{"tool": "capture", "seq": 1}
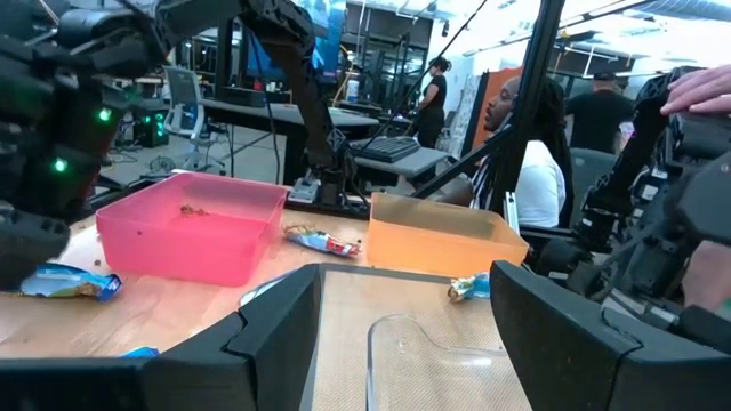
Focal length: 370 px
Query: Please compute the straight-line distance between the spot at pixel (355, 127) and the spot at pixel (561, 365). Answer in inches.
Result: 57.2
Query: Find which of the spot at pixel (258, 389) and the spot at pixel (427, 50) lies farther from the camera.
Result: spot at pixel (427, 50)
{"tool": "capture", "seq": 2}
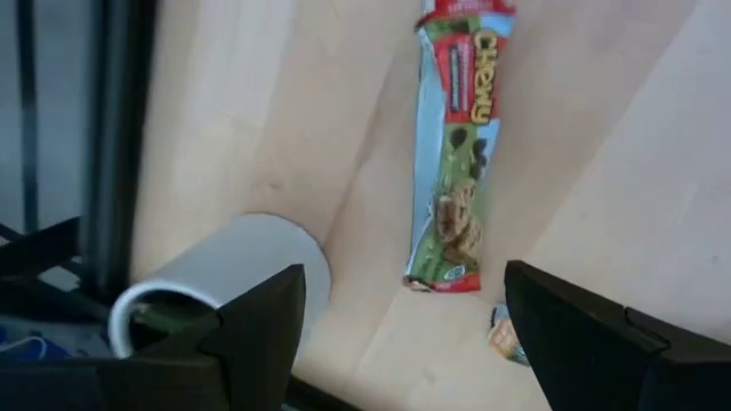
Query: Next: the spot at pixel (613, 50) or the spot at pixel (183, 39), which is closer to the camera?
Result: spot at pixel (613, 50)
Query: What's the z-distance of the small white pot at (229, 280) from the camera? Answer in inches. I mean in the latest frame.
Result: 5.7
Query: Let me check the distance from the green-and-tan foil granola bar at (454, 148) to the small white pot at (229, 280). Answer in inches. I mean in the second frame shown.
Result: 4.0
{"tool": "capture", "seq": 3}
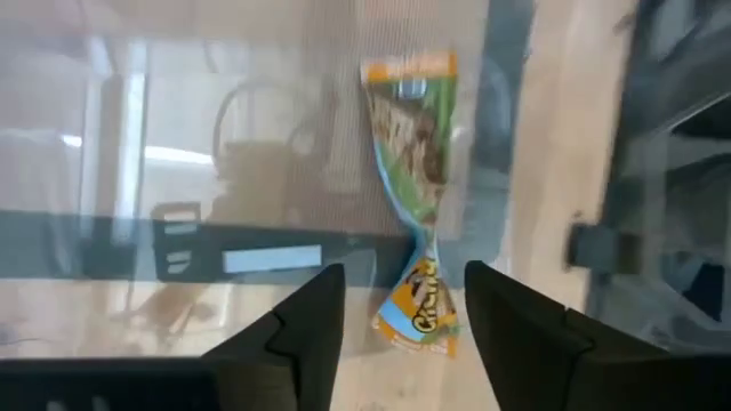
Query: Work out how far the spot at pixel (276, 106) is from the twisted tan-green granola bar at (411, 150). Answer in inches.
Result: 2.5
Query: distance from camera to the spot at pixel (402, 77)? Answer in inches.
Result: 6.8
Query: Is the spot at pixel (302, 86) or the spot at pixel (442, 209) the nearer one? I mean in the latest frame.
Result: spot at pixel (302, 86)
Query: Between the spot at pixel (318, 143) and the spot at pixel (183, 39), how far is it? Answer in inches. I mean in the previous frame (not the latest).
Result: 3.1
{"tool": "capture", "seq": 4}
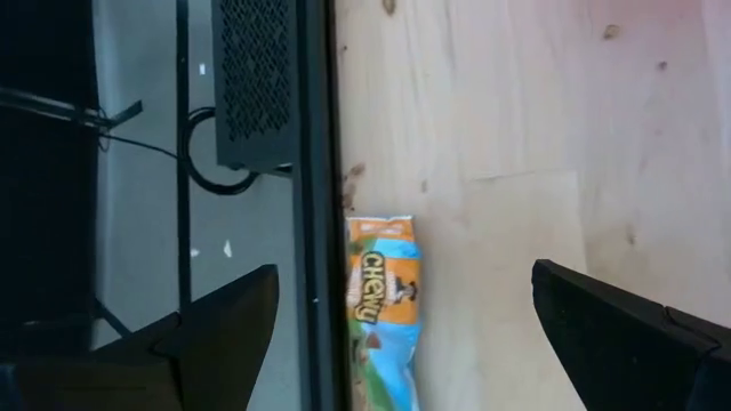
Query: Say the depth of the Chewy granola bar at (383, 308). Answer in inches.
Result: 6.5
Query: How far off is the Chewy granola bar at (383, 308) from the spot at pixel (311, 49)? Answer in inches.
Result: 5.4
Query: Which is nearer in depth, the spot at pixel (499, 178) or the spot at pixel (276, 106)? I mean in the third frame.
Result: spot at pixel (276, 106)
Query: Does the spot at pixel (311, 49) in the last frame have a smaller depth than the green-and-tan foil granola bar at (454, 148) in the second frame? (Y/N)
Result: N.
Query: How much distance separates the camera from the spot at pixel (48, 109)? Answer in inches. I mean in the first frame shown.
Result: 11.8
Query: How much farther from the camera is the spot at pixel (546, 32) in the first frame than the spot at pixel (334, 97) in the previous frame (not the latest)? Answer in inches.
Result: 20.5
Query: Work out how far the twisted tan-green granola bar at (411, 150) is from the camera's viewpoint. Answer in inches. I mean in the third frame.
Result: 7.0
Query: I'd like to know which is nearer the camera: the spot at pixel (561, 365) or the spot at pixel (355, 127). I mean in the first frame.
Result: spot at pixel (561, 365)
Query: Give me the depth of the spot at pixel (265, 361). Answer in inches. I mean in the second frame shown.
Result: 3.0
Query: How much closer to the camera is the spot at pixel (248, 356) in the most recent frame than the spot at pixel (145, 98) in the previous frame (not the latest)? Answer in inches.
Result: 2.3
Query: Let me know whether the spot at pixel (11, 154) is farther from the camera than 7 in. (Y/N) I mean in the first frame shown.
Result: Y.
